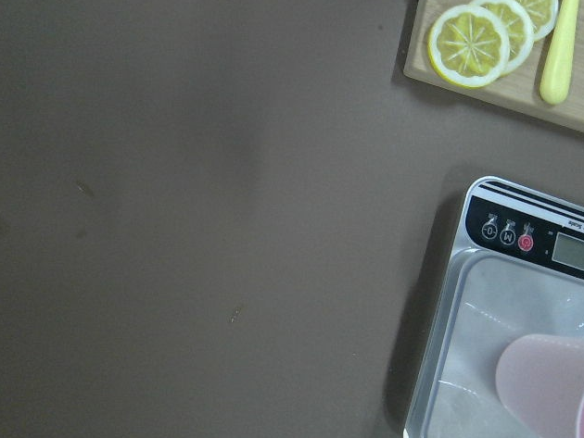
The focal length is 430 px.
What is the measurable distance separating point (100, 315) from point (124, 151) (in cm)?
11.0

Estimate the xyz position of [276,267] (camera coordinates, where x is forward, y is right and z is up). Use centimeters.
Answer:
(30.3, -1.1, -3.4)

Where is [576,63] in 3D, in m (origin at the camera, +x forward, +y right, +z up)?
(0.325, 0.215, 0.118)

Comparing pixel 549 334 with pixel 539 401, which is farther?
pixel 549 334

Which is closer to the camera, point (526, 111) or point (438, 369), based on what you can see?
point (438, 369)

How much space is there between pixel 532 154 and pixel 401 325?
0.553 ft

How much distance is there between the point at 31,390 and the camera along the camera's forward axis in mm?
277

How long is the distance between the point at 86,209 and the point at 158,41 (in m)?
0.12

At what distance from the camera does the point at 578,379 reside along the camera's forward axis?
8.45 inches

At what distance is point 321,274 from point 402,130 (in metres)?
0.12

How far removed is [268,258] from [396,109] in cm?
14.5

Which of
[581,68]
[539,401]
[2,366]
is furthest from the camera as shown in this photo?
[581,68]

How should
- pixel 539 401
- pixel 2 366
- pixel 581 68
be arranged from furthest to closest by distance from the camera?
1. pixel 581 68
2. pixel 2 366
3. pixel 539 401

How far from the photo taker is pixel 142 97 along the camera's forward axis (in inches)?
11.55

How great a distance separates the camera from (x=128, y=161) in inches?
11.44

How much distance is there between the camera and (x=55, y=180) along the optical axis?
0.28m

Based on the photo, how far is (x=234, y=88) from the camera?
0.993 ft

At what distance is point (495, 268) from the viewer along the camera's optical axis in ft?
0.94

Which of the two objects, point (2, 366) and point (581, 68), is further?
point (581, 68)

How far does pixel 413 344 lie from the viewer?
1.036ft

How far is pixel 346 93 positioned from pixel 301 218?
0.10 metres

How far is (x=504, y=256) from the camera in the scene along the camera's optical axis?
29.2cm

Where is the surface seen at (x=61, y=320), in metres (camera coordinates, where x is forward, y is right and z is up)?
(0.282, -0.151, -0.067)
